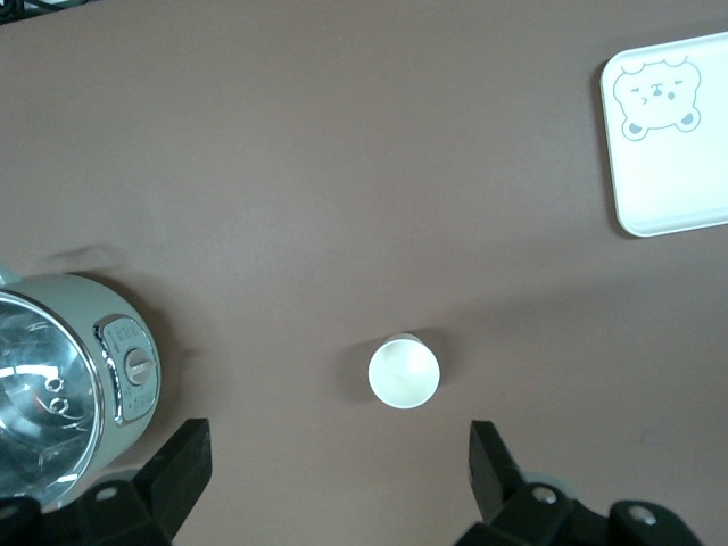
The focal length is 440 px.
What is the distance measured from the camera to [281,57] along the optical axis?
1.763 ft

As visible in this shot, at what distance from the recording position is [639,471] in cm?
56.2

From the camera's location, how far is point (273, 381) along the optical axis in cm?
56.9

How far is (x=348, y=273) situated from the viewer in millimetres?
555

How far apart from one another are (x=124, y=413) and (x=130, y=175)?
0.952 ft

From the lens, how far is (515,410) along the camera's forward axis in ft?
1.841

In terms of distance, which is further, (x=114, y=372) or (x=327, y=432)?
(x=327, y=432)

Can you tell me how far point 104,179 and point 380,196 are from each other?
0.351 m

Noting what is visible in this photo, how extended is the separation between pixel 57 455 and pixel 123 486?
0.508 m

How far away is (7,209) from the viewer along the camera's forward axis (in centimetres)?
56.2

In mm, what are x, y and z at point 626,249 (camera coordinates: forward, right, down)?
(542, 320, -35)

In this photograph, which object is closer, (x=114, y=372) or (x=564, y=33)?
(x=114, y=372)

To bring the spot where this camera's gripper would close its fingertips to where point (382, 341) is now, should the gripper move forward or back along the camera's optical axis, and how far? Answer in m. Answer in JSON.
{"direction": "forward", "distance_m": 0.396}

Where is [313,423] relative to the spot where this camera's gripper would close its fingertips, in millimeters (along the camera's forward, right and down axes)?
(407, -60, 127)

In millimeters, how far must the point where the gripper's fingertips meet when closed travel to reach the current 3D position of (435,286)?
404

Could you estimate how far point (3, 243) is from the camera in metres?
0.565

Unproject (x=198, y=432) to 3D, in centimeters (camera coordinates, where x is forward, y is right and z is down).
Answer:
(14.0, -5.4, 5.0)

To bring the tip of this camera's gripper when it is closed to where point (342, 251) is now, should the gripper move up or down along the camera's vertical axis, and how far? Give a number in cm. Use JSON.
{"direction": "up", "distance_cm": 9.5}

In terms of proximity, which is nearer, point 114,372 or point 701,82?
point 114,372

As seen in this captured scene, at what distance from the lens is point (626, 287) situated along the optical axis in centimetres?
54.5

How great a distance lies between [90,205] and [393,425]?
18.88 inches

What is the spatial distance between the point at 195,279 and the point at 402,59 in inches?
14.77

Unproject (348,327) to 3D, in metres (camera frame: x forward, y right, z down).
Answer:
(0.560, -0.024, 0.062)

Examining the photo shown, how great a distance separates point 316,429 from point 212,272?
24.3cm

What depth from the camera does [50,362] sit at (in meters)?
0.506
